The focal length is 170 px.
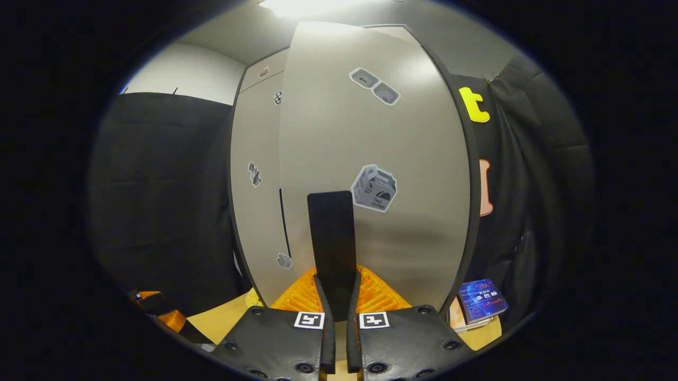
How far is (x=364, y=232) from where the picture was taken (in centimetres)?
15.6

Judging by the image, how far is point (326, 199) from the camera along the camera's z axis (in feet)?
0.441

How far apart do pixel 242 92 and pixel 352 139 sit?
9.30 inches

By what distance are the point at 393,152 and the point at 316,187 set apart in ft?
0.264

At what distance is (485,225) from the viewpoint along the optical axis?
335mm

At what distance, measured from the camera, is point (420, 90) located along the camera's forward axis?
0.121 meters

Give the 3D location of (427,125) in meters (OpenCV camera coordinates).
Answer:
(0.078, -0.070, 0.128)

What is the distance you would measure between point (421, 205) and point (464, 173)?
5.1 centimetres

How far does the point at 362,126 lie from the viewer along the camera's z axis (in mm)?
147

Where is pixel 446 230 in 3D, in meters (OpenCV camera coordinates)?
(0.098, 0.038, 0.132)

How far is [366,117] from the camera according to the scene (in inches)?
5.71

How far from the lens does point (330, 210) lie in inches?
5.27

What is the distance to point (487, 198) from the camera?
0.327 metres

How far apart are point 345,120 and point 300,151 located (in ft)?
0.186

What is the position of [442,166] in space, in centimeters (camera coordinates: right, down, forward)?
(8.9, -2.7, 12.9)

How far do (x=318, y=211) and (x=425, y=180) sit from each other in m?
0.096

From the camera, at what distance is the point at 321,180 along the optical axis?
0.529 feet

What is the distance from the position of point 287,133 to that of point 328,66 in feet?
0.351
